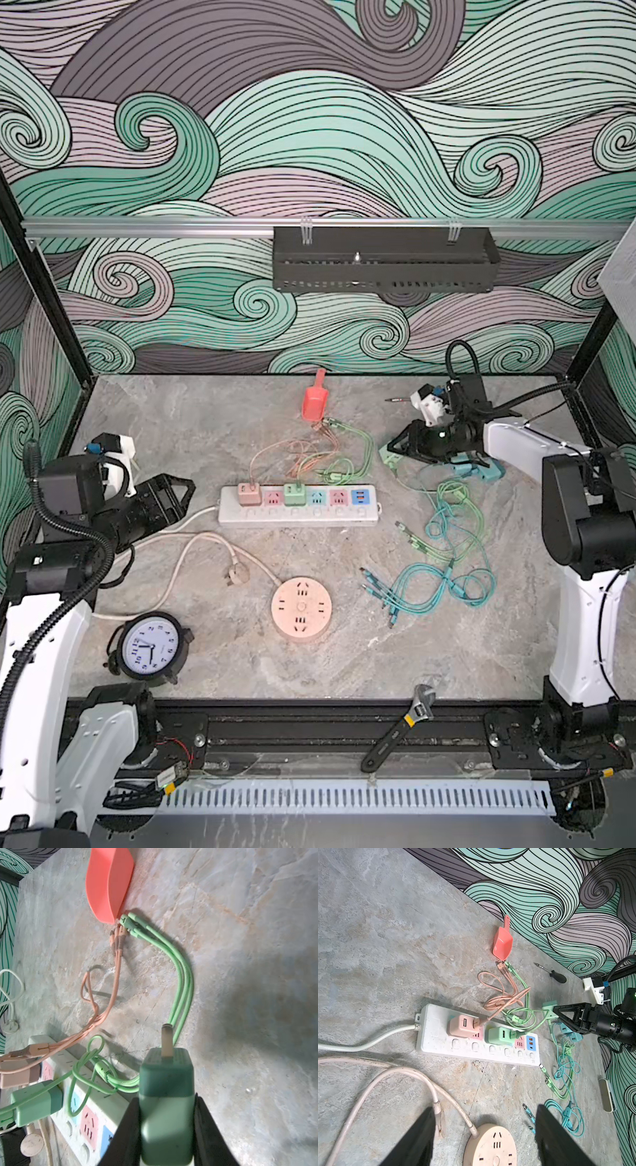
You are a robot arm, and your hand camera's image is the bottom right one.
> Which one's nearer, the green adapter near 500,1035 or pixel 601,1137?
The green adapter near 500,1035.
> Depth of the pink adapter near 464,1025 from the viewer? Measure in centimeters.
About 28.6 cm.
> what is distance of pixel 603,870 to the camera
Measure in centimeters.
Pixel 603,870 sits about 46.0 cm away.
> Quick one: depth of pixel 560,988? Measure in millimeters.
It's about 674 mm away.
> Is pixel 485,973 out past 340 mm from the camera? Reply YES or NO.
YES.
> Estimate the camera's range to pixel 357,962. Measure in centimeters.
Its depth is about 29.6 cm.
